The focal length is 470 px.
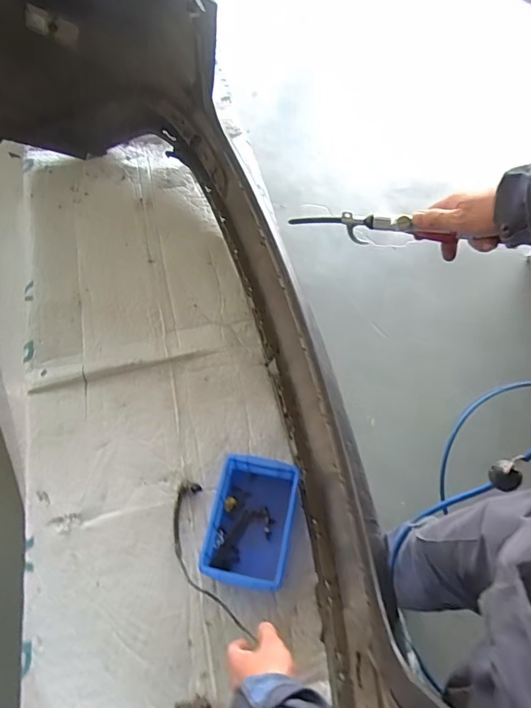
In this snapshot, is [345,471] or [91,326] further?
[91,326]

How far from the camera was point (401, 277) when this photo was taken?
1.755 m

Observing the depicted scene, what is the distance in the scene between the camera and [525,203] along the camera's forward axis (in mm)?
464

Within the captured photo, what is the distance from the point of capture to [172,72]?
1193 mm

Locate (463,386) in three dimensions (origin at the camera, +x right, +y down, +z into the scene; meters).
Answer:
(0.667, 0.109, 1.580)

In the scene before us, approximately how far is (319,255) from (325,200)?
1.627 ft

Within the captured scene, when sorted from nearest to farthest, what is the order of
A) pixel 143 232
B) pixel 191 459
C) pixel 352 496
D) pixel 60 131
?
pixel 352 496
pixel 191 459
pixel 143 232
pixel 60 131

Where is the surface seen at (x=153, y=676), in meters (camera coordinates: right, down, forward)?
(-0.175, 0.502, 0.727)

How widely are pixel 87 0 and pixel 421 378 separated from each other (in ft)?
4.669

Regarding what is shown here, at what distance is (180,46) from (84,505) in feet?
3.464

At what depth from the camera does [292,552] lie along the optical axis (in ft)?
2.661

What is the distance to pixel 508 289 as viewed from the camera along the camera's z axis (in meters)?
1.670

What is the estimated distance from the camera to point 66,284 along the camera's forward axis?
111.0 centimetres

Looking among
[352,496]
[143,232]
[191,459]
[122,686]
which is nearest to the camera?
[352,496]

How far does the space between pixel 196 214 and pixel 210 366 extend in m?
0.481

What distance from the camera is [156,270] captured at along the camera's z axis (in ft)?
3.787

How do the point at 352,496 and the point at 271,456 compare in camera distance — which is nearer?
the point at 352,496

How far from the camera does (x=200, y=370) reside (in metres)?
0.989

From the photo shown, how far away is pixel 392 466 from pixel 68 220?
1157mm

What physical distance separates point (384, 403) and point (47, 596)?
109.3 centimetres

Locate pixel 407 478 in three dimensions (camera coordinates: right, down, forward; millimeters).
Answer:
(423, 373, 1396)

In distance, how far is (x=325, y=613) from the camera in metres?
0.758

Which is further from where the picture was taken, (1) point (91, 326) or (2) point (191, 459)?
(1) point (91, 326)
